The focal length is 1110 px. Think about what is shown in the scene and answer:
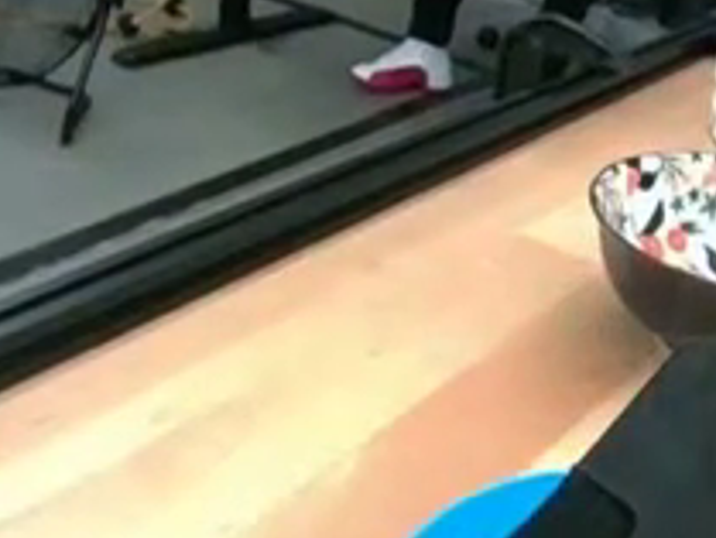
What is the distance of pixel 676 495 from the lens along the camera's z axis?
7.1 cm

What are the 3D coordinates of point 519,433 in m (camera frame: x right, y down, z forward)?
(0.057, 0.057, 0.385)

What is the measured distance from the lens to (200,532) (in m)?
0.342

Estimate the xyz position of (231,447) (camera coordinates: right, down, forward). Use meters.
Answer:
(-0.038, 0.056, 0.376)

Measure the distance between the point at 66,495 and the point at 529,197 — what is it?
275 mm

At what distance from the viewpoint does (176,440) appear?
14.84 inches

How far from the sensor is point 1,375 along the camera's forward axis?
0.399m

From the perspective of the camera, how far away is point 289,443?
1.236 ft

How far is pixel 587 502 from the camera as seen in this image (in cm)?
7.1

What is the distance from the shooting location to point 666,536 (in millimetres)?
65

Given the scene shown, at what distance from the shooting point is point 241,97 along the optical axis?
261.7cm

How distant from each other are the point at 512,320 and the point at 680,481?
379mm

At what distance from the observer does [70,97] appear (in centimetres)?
248.7

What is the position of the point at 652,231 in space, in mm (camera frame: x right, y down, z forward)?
(125, -16, 459)

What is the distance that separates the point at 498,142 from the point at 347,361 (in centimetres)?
20.6

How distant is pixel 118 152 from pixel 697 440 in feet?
7.627
